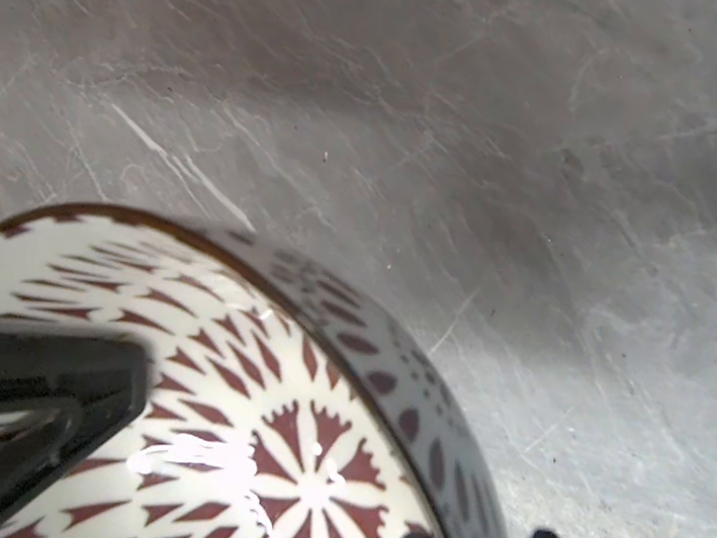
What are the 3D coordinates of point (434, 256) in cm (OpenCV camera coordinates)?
(2.5, -0.5, 21.3)

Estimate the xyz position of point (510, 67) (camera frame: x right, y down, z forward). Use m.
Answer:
(0.045, -0.056, 0.193)

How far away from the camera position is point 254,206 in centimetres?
24.6

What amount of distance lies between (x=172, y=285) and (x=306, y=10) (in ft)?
0.421

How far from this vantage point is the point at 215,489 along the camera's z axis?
0.503 feet

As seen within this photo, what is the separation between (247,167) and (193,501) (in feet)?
0.395

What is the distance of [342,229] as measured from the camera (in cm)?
22.9

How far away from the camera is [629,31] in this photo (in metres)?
0.175

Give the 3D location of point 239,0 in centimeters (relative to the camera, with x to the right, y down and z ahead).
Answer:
(-4.0, -8.8, 24.0)

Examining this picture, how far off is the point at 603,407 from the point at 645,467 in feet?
0.062

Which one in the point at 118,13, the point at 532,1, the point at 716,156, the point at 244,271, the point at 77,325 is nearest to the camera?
the point at 244,271

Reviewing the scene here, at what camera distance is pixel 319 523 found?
14.7cm

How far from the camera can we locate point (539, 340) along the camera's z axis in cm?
19.9

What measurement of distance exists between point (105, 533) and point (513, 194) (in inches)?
4.92

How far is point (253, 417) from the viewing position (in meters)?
0.147

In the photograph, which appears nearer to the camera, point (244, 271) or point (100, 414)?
point (244, 271)

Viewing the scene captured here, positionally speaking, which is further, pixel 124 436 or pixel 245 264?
pixel 124 436

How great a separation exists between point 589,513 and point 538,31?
131 mm

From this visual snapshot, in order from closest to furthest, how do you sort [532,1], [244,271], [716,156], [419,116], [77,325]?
[244,271]
[77,325]
[716,156]
[532,1]
[419,116]

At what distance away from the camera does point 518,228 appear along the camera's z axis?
198 mm

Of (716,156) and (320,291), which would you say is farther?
(716,156)

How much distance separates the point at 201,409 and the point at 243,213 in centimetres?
10.9

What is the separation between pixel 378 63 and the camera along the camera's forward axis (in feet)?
0.707
